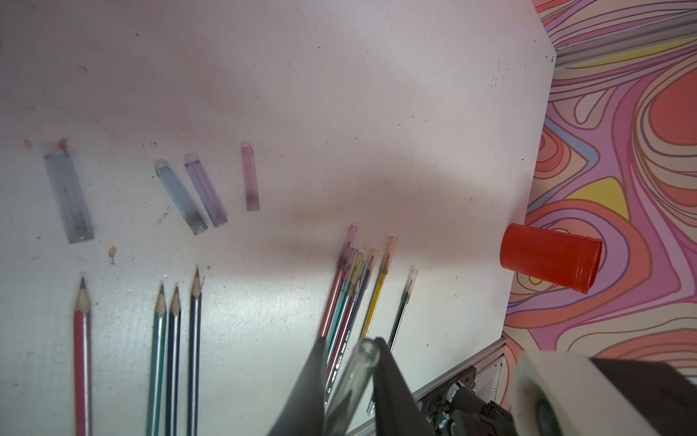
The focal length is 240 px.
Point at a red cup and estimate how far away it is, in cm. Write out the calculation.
Pixel: (553, 256)
Endpoints: (545, 280), (554, 231)
Apparent size = sqrt((554 - 545)^2 + (280 - 231)^2) = 50 px
True size ≈ 9.8 cm
Depth = focal length * true size / apparent size = 240 * 9.8 / 50 = 47.0 cm
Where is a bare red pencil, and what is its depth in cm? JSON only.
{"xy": [81, 318], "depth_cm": 14.6}
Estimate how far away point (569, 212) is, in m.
0.608
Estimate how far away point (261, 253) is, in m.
0.214
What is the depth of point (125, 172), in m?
0.152
